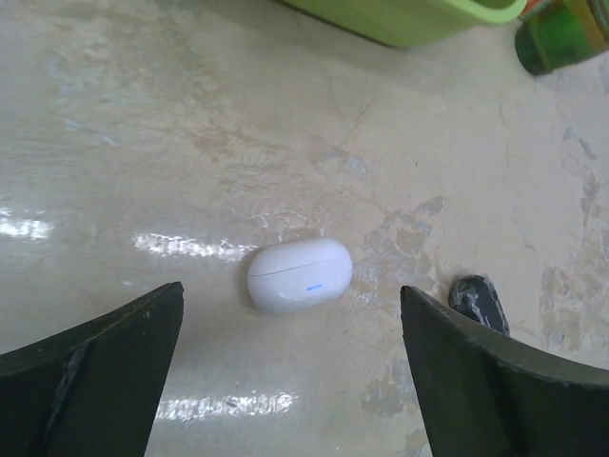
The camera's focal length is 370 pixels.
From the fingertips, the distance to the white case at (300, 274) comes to 60 mm.
